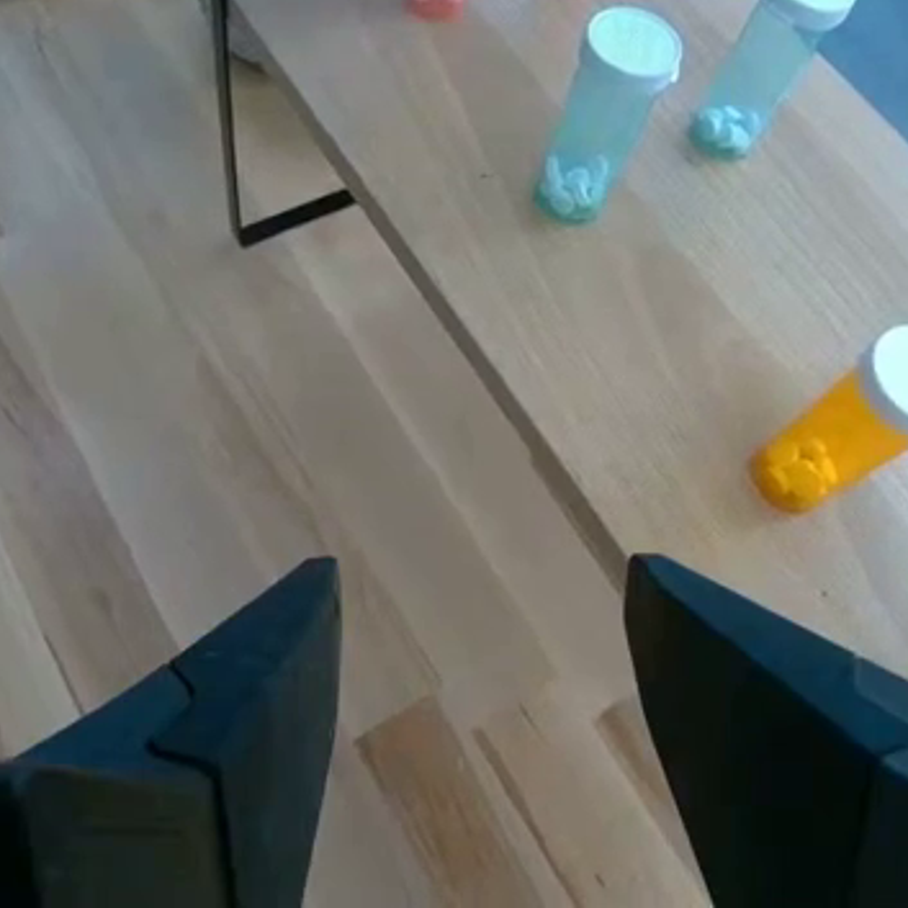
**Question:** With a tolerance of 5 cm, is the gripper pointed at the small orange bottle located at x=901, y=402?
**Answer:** No

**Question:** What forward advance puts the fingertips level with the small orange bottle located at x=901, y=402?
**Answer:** The small orange bottle located at x=901, y=402: 80 mm.

